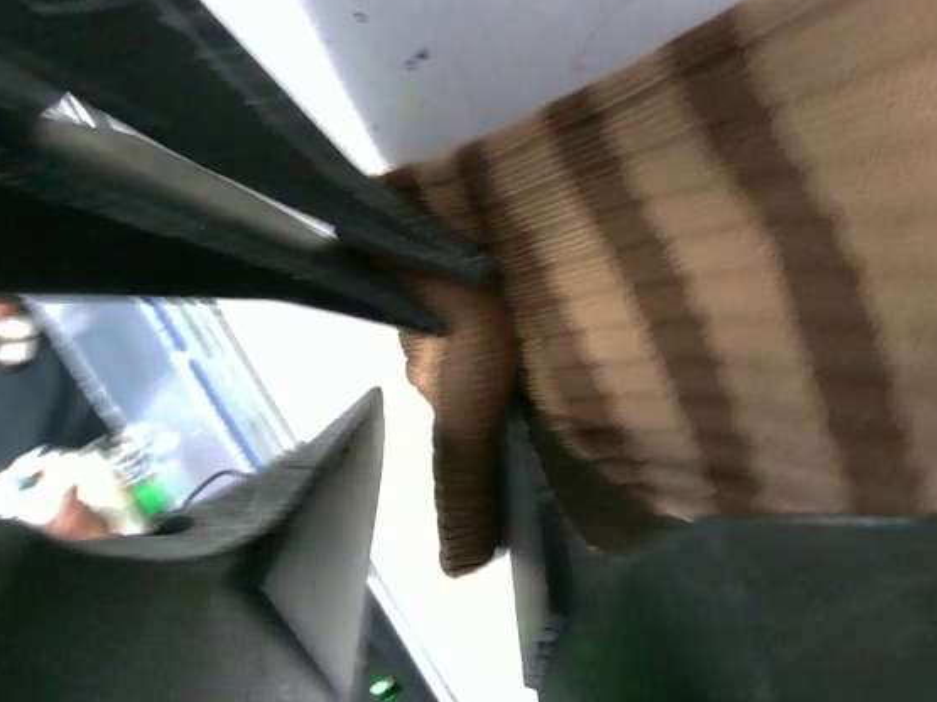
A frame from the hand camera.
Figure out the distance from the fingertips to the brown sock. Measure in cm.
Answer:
8.0
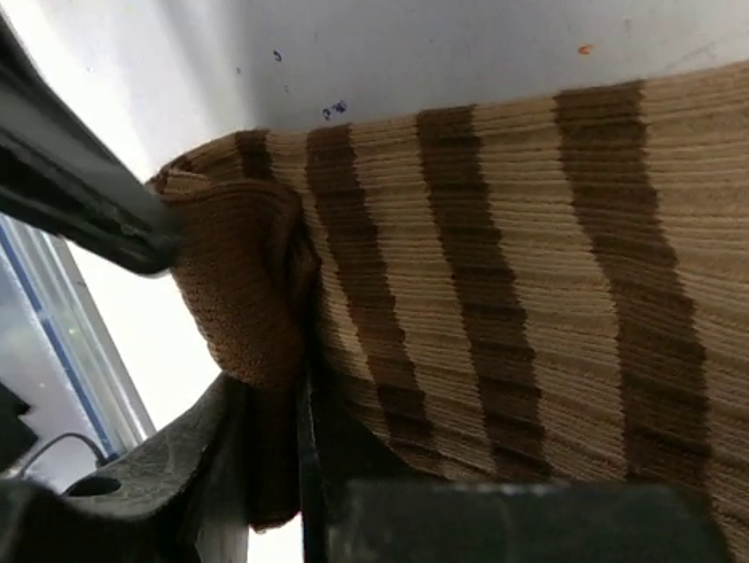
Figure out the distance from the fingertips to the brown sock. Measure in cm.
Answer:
7.9
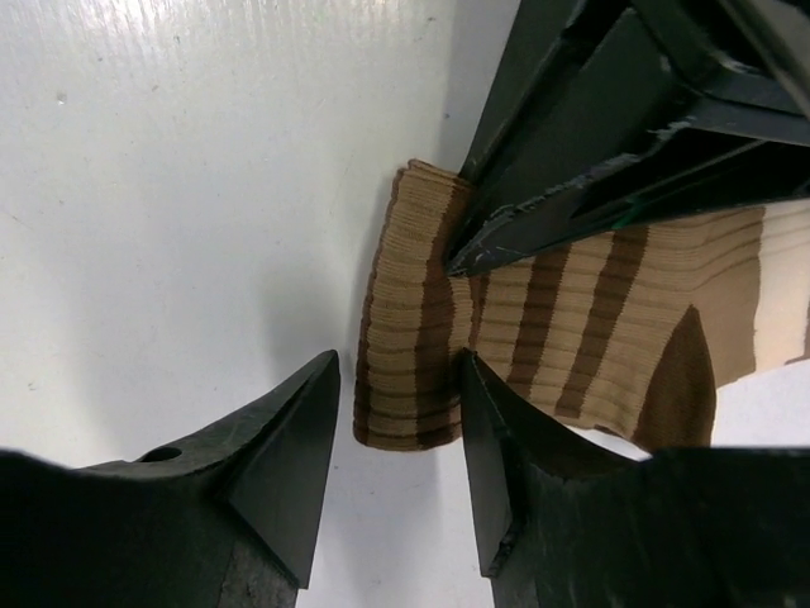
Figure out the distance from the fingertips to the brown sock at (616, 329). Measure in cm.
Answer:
7.8
